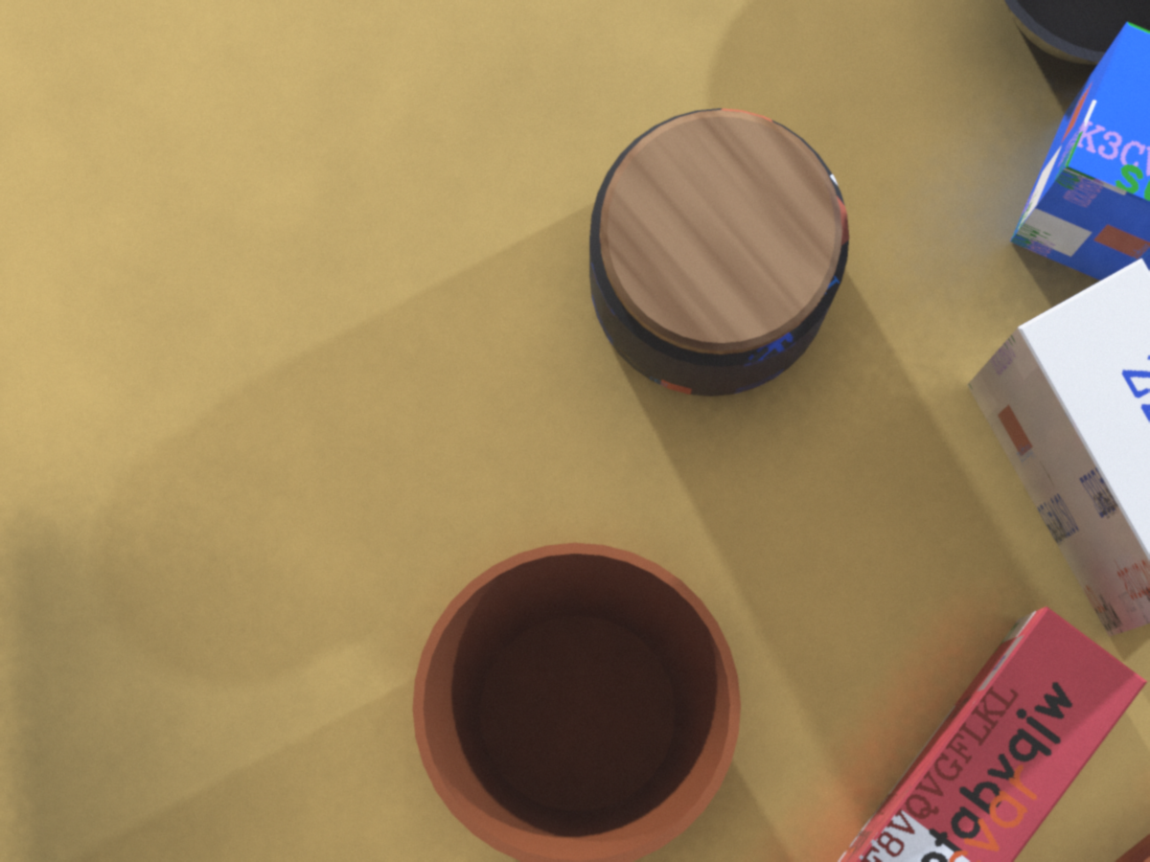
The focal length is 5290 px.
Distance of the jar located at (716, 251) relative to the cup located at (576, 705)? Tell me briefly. About 0.18m.
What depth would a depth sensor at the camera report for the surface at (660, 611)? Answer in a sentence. It's 1.52m away.
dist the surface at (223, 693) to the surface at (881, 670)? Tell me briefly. Close to 0.20m.
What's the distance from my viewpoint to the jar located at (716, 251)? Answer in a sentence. The camera is 1.46m from the jar located at (716, 251).
